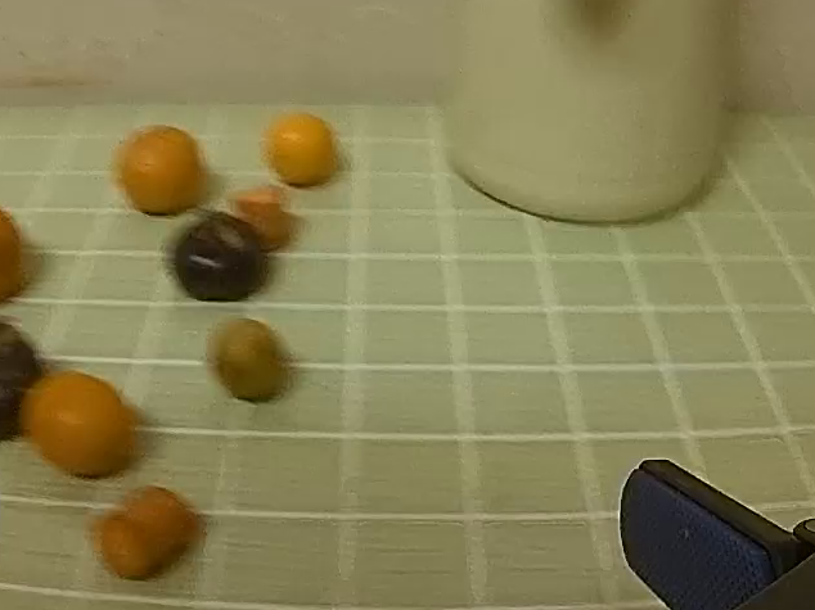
- The lumpy orange fruit at (x=156, y=163) — how wide is it in reality (meters)? Format: JSON
- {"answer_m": 0.038}
- In this picture, how far from the camera is the lumpy orange fruit at (x=156, y=163) (meters)? Format: JSON
- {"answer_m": 0.401}
